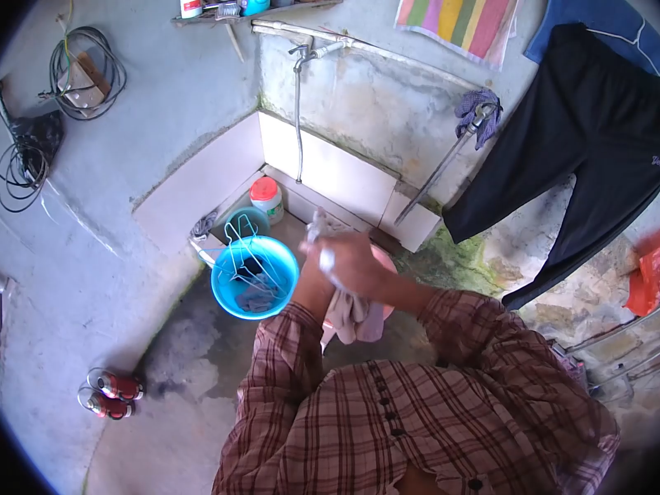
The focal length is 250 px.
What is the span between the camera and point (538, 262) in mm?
789

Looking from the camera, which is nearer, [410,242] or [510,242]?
[510,242]

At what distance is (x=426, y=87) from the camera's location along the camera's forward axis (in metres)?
0.66

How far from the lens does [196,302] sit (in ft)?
4.53

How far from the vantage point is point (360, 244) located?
1.135 ft

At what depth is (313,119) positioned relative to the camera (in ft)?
3.39

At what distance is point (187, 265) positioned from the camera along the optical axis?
1293 mm

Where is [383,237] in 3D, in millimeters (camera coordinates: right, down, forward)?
(277, -49, 1302)

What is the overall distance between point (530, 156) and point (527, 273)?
580 mm

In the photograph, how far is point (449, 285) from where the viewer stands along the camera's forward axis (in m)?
1.30

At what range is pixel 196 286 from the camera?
55.66 inches

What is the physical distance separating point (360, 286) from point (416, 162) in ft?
2.46

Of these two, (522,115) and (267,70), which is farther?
(267,70)

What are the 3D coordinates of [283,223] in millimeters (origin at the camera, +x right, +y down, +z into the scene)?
(-292, -150, 1570)

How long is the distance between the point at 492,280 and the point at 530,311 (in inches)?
12.03

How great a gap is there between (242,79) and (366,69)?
60.8cm

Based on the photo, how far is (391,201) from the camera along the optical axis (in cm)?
108.9

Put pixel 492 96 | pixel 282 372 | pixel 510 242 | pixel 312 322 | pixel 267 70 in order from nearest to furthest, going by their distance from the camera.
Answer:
pixel 282 372, pixel 312 322, pixel 492 96, pixel 510 242, pixel 267 70

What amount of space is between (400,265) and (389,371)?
117.9 cm

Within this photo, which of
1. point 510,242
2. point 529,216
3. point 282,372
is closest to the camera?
point 282,372

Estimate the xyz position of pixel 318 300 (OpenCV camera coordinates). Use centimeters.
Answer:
(-1.9, 8.0, 38.0)

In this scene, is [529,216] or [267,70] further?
[267,70]

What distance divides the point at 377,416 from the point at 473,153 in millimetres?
814
